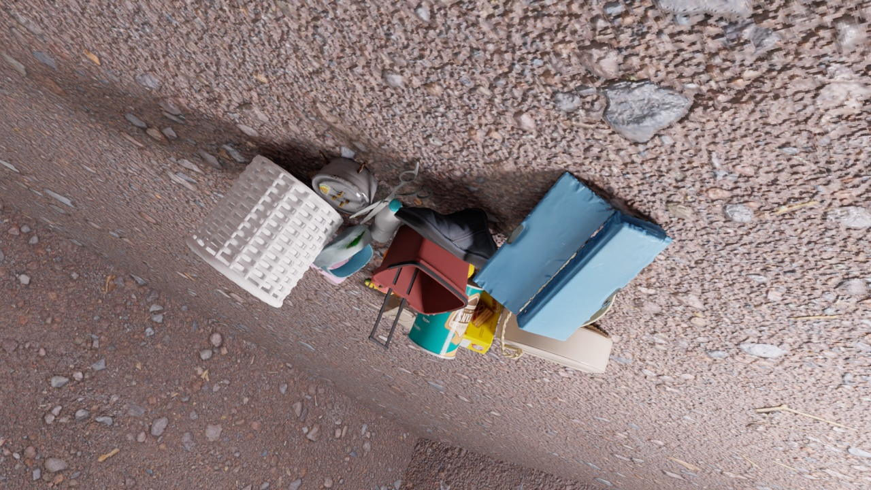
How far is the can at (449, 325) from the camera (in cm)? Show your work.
Edges: (470, 281), (437, 357)
Actual size ≈ 15.6 cm
Apparent size = √((470 - 437)² + (357 - 281)²) = 83 px
Focal length ≈ 620 px
Depth = focal length × actual size / apparent size = 620 × 15.6 / 83 = 116.5 cm
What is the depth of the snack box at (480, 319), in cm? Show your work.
Edges: (494, 299), (472, 351)
Actual size ≈ 11.3 cm
Apparent size = √((494 - 472)² + (351 - 299)²) = 56 px
Depth = focal length × actual size / apparent size = 620 × 11.3 / 56 = 125.1 cm
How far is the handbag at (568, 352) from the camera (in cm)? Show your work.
Edges: (497, 326), (610, 354)
Actual size ≈ 22.0 cm
Apparent size = √((610 - 497)² + (354 - 326)²) = 116 px
Depth = focal length × actual size / apparent size = 620 × 22.0 / 116 = 117.6 cm
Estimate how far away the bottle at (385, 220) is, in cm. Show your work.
Edges: (399, 200), (374, 241)
Actual size ≈ 8.1 cm
Apparent size = √((399 - 374)² + (241 - 200)²) = 48 px
Depth = focal length × actual size / apparent size = 620 × 8.1 / 48 = 104.6 cm
